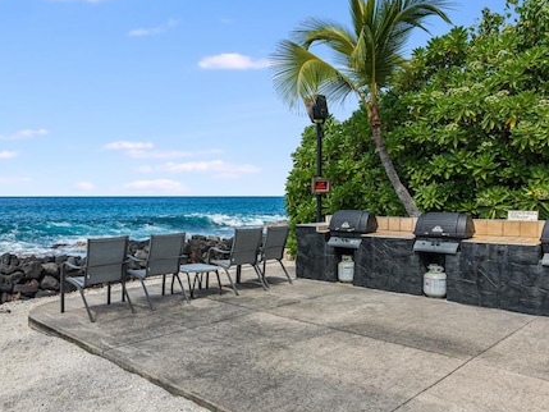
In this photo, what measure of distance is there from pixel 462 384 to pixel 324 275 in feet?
14.7

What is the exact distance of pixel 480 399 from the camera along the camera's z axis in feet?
11.7

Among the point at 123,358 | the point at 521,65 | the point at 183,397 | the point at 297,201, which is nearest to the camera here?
the point at 183,397

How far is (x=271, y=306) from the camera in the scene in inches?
249

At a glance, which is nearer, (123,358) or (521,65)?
(123,358)

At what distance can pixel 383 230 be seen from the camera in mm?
8119

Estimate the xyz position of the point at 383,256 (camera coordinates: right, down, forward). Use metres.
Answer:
(1.58, 0.74, 7.47)

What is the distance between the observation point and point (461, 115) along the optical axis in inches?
308

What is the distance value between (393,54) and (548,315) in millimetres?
4824

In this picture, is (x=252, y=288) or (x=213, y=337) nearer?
(x=213, y=337)

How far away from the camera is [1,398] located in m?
3.79

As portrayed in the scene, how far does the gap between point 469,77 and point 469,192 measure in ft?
6.44

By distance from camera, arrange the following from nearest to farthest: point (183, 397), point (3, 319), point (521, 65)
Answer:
point (183, 397)
point (3, 319)
point (521, 65)

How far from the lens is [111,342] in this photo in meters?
4.76

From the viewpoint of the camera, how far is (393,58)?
28.6ft

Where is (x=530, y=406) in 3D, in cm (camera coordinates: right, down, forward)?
(170, 134, 349)

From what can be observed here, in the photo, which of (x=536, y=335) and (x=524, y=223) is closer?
(x=536, y=335)

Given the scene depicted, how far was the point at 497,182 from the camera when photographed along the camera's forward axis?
810 centimetres

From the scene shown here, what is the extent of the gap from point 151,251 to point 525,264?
4502 millimetres

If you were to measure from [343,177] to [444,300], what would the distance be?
12.0ft

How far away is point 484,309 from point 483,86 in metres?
3.58

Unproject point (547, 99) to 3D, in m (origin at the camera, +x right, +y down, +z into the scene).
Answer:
(4.17, -1.64, 7.99)

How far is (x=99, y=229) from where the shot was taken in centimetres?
3515
